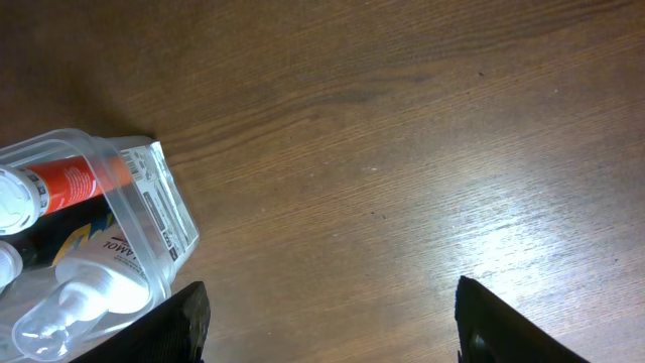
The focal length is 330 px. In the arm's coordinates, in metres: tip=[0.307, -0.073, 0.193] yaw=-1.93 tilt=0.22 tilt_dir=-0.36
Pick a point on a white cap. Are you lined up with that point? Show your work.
White cap: pixel (18, 191)
Spot straight below the gripper: (321, 172)
Offset right in the picture ≈ -0.145 m
Offset up in the picture ≈ 0.016 m (measured parallel to the ground, though from here the point appears below the landing spot)
Picture right, in the arm's axes = (cos(yaw), sin(yaw)) = (cos(-1.93), sin(-1.93)) = (-0.352, -0.936)
Picture up, in the arm's axes = (-sin(yaw), cos(yaw)) = (0.936, -0.352)
Move = offset right × picture right + offset up × picture up = -0.145 × (-0.352, -0.936) + 0.016 × (0.936, -0.352) = (0.066, 0.130) m
Target = tip + move = (0.307, -0.073) + (0.066, 0.130) = (0.373, 0.057) m
Distance to move = √(0.066² + 0.130²) = 0.146 m
Lined up (within 0.02 m)? 0.146 ≥ 0.02, so no
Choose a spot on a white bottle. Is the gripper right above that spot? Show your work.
White bottle: pixel (99, 273)
Spot straight below the gripper: (321, 172)
Offset right in the picture ≈ -0.141 m
Offset up in the picture ≈ -0.048 m
Picture right, in the arm's axes = (cos(yaw), sin(yaw)) = (cos(-1.93), sin(-1.93)) = (-0.352, -0.936)
Picture up, in the arm's axes = (-sin(yaw), cos(yaw)) = (0.936, -0.352)
Move = offset right × picture right + offset up × picture up = -0.141 × (-0.352, -0.936) + (-0.048) × (0.936, -0.352) = (0.005, 0.149) m
Target = tip + move = (0.307, -0.073) + (0.005, 0.149) = (0.312, 0.076) m
Distance to move = √(0.005² + 0.149²) = 0.149 m
Lined up (within 0.02 m)? 0.149 ≥ 0.02, so no
